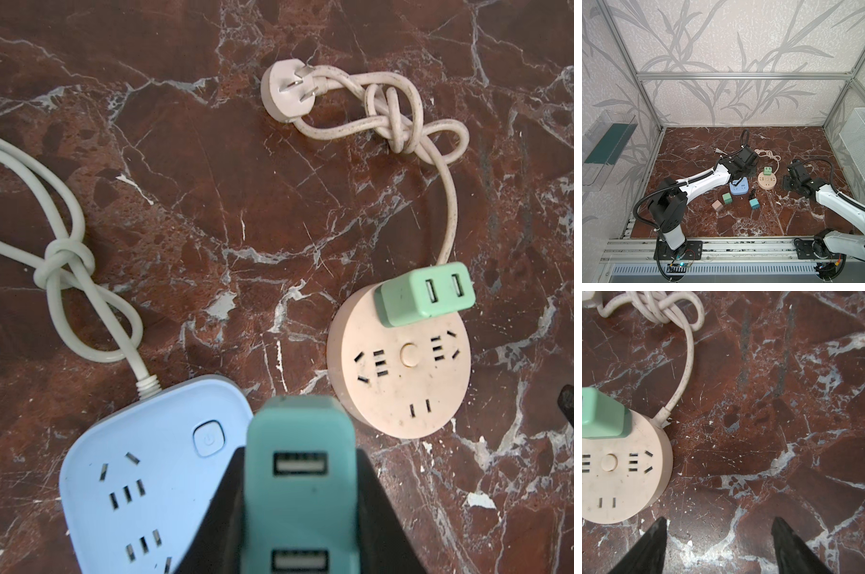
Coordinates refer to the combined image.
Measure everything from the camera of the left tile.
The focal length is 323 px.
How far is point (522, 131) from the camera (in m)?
0.32
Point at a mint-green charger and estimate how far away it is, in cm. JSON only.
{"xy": [422, 298], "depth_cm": 17.4}
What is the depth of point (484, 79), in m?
0.32
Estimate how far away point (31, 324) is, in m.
0.19
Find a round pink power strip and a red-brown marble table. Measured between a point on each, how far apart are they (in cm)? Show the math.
Round pink power strip: at (397, 367), depth ≈ 21.6 cm
Red-brown marble table: at (199, 199), depth ≈ 22.3 cm
Gap in the image plane ≈ 17.2 cm
Depth gap = 22.3 − 21.6 = 0.7 cm
Total distance = √(gap in the image plane² + depth gap²) = √(17.2² + 0.7²) = 17.2 cm
